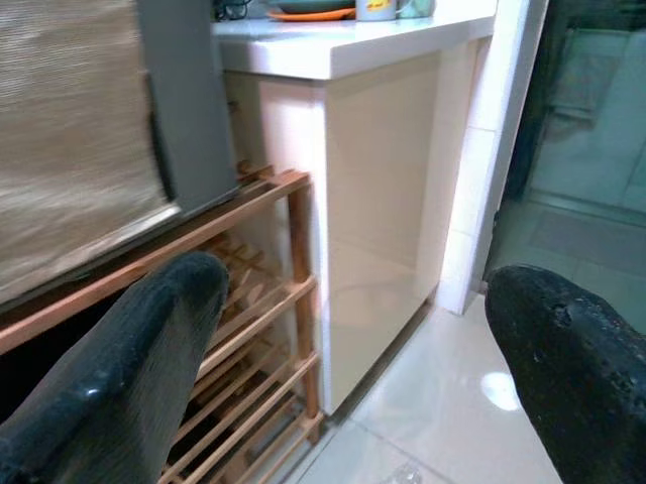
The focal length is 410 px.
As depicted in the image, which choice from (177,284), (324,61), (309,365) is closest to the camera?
(177,284)

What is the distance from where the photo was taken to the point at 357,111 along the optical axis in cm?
56.3

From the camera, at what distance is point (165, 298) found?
7.3 centimetres

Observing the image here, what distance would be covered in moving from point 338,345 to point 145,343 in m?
0.735

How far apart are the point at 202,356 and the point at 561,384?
7.3 cm

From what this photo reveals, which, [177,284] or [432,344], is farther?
[432,344]

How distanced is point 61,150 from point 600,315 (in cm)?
36.5

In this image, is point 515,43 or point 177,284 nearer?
point 177,284

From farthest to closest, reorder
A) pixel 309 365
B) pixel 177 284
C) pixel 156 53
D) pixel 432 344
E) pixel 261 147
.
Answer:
pixel 432 344 > pixel 309 365 > pixel 261 147 > pixel 156 53 > pixel 177 284

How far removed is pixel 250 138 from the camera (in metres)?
0.596

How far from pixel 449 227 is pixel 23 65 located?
94.5 centimetres

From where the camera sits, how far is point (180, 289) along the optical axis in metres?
0.077

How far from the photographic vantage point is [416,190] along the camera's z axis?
830mm

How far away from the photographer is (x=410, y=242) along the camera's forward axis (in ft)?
2.897

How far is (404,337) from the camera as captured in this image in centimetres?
110.4

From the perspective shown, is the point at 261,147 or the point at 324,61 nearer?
the point at 324,61

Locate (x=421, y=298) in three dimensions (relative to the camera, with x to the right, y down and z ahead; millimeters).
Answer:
(256, 157, 1059)

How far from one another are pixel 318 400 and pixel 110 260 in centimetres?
57.2

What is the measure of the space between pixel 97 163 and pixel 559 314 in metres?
0.368

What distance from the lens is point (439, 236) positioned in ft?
3.341

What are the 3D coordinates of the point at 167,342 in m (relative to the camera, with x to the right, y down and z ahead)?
(-0.027, 0.018, 0.071)

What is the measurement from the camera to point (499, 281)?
0.095 meters

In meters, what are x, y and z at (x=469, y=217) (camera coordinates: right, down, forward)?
(0.371, -0.052, 1.030)
